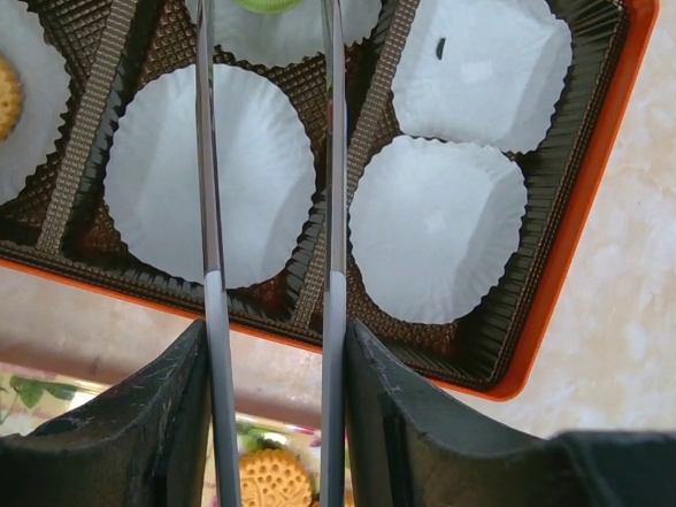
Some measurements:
the point at (x=396, y=62) further than 20 in from cam
Answer: Nope.
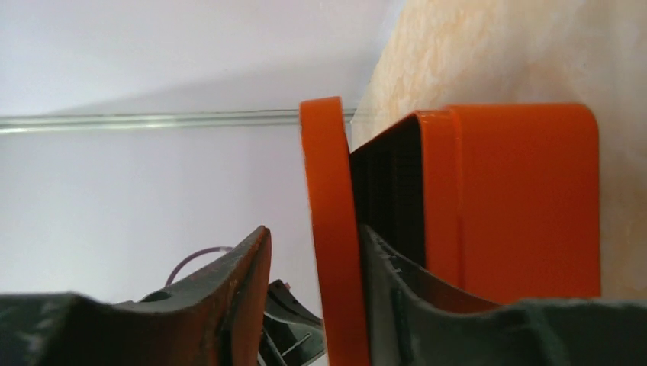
the point at (x=510, y=259) further than 10 in from cam
Answer: Nope.
